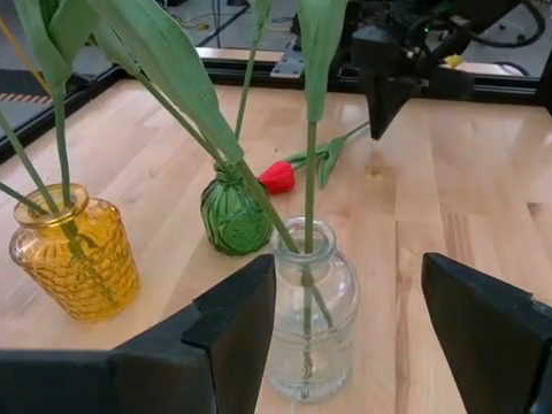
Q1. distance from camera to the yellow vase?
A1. The distance between the lens and the yellow vase is 10.1 inches.

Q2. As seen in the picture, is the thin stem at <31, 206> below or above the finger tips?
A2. In the picture, the thin stem at <31, 206> is above the finger tips.

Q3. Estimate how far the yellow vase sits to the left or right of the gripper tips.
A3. Compared with the fingertips, the yellow vase sits off to the side by 7.0 inches to the left.

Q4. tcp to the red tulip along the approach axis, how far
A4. In the gripper's forward direction, the gap from the tips to the red tulip measures 12.0 inches.

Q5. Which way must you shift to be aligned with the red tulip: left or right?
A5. To reach the red tulip, the hand has to go left.

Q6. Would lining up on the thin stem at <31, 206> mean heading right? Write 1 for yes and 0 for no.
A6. 0

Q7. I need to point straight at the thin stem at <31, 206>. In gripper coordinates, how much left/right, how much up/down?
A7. To line the gripper up with the thin stem at <31, 206> in its own frame, it should move 7.9 inches to the left and 1.0 inches down.

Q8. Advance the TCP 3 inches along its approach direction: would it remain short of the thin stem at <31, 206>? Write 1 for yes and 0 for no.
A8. 1

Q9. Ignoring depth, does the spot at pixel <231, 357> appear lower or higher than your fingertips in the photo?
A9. The spot at pixel <231, 357> is lower in the photo.

